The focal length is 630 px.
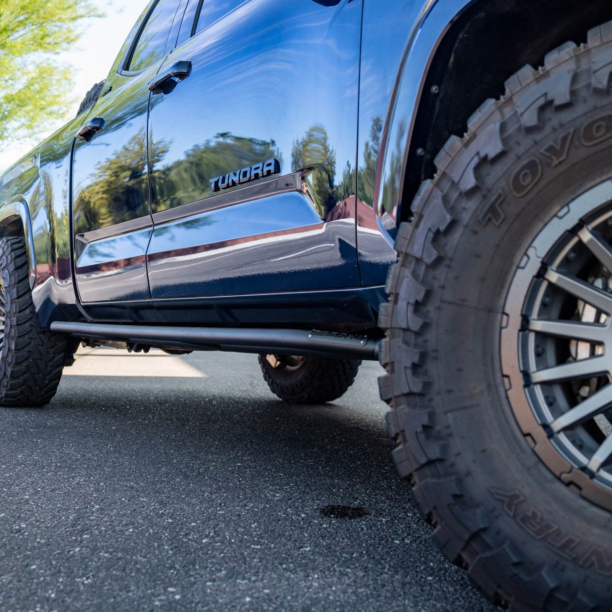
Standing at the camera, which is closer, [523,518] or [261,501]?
[523,518]

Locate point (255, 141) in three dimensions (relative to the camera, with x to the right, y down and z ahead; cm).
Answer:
(-14, -47, 179)

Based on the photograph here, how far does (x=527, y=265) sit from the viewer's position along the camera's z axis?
1.06 m

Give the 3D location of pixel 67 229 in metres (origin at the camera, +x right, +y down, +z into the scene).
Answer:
(-1.09, -0.35, 2.88)

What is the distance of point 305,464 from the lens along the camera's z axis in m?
2.24

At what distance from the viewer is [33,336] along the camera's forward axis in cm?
317

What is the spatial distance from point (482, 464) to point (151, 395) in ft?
10.3

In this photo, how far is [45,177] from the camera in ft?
10.2

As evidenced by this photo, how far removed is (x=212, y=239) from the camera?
194cm

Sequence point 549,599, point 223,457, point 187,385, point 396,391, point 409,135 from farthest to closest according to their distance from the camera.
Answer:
1. point 187,385
2. point 223,457
3. point 409,135
4. point 396,391
5. point 549,599

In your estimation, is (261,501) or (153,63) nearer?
(261,501)

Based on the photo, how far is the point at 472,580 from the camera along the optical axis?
1.03 metres

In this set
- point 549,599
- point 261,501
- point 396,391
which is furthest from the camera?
point 261,501

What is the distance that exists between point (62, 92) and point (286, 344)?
14.6 m

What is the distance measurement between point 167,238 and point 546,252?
142cm

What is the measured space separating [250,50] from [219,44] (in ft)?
0.67

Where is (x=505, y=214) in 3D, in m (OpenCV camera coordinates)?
(0.34, -0.16, 1.08)

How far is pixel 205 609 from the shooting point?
3.77ft

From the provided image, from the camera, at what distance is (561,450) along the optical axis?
3.31ft

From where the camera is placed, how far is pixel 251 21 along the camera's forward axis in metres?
1.88

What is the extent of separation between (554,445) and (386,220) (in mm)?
646

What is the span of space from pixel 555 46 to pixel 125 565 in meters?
1.47
